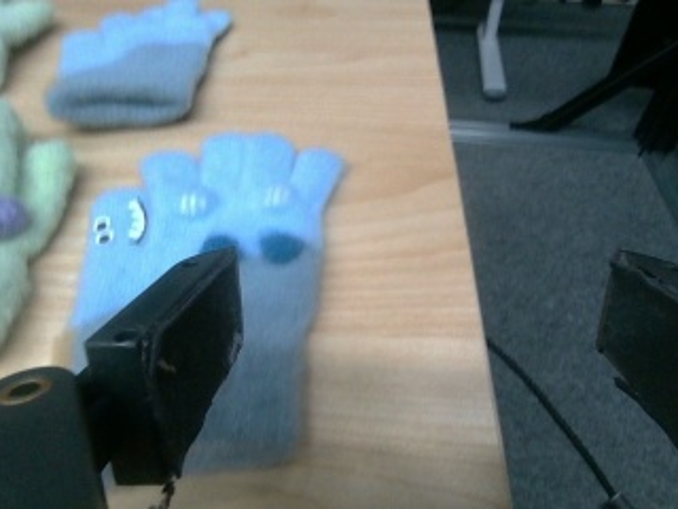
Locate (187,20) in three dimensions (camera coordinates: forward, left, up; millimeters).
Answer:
(261, 83, 130)

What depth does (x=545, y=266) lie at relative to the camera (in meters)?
0.928

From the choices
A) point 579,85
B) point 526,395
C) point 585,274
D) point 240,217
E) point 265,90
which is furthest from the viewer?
point 579,85

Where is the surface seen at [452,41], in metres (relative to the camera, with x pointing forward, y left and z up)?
(1.629, -0.410, 0.768)

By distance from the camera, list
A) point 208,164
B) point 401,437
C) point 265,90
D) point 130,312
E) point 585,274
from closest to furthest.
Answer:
point 130,312 → point 401,437 → point 208,164 → point 265,90 → point 585,274

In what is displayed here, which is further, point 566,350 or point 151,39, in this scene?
point 566,350

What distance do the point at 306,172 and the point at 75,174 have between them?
93mm

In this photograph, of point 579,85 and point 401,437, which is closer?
point 401,437

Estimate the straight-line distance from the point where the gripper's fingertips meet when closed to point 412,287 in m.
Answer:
0.036

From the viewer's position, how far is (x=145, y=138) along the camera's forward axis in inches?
8.07

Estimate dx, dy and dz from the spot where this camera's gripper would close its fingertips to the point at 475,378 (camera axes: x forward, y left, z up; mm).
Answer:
(13, -20, -26)

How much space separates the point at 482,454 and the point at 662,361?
54 millimetres

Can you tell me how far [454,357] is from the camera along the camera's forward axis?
13.0cm

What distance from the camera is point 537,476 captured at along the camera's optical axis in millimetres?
674

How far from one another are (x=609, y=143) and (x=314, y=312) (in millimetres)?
1354

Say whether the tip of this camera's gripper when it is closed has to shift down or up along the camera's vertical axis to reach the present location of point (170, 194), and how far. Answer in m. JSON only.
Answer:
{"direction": "up", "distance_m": 0.030}

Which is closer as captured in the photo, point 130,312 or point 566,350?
point 130,312

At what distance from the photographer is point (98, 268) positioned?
14.4 cm

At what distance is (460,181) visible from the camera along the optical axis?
110.6 cm

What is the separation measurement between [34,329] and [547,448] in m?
0.756

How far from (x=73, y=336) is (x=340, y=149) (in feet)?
0.396

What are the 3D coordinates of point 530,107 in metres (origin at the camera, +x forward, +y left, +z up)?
(1.328, -0.572, 0.439)

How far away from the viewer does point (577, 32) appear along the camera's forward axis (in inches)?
66.90

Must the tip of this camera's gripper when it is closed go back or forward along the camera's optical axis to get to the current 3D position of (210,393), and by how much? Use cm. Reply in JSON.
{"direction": "back", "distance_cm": 2.6}

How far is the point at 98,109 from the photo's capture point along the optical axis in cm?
19.8

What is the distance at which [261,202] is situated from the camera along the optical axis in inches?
6.26

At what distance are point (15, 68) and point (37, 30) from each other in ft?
0.100
